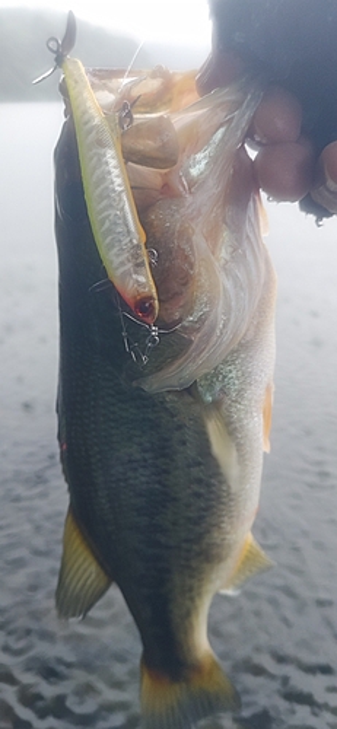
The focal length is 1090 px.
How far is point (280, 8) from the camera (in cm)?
44.1
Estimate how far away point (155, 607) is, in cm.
52.9
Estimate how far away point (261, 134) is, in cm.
46.2
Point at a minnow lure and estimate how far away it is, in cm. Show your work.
Position in the image: (107, 187)
Endpoints: (69, 15), (150, 324)
Size in pixels = sqrt((150 - 69)^2 + (324 - 15)^2) = 319 px
Actual size: about 11.1 cm
Distance from the camera = focal length * actual size / size in pixels = 1090 * 11.1 / 319 = 37.9 cm
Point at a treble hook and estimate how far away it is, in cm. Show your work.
Position in the image: (60, 47)
Endpoints: (35, 83), (75, 18)
Size in pixels = sqrt((75 - 35)^2 + (83 - 18)^2) = 76 px
Actual size: about 2.8 cm
Distance from the camera = focal length * actual size / size in pixels = 1090 * 2.8 / 76 = 40.2 cm
